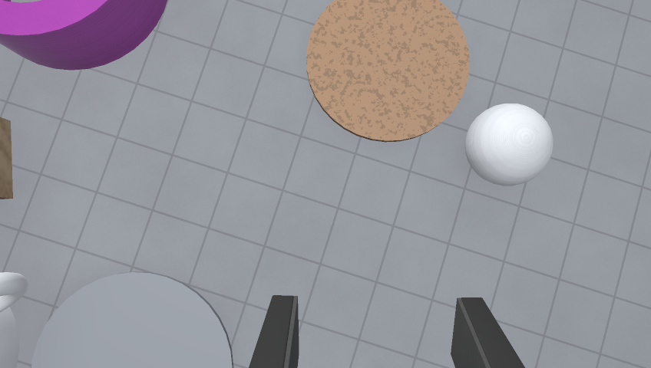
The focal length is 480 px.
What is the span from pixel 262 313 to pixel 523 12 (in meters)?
0.227

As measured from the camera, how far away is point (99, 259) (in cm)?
25.7

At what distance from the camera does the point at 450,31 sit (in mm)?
271

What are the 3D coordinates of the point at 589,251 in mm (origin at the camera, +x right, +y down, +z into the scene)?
(147, 37, 266)

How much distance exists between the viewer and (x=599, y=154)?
0.271 meters

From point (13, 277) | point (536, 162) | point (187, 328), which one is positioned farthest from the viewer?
point (187, 328)

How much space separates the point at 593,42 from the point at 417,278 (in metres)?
0.172

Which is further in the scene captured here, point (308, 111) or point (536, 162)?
point (308, 111)

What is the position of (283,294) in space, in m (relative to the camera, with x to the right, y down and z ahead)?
(-0.023, 0.060, 0.259)

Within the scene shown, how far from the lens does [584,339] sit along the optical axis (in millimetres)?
261

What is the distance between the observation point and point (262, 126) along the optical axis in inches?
10.51

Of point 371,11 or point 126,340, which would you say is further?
point 371,11

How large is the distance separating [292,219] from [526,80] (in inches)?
6.12

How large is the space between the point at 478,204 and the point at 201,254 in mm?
155

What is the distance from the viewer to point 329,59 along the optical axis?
26.8 centimetres

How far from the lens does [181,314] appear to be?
9.92 inches

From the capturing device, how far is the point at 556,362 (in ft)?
0.851

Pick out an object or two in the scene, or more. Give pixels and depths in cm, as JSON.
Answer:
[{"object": "coaster", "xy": [388, 66], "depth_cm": 26.8}, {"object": "ball", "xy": [509, 144], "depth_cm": 22.8}]
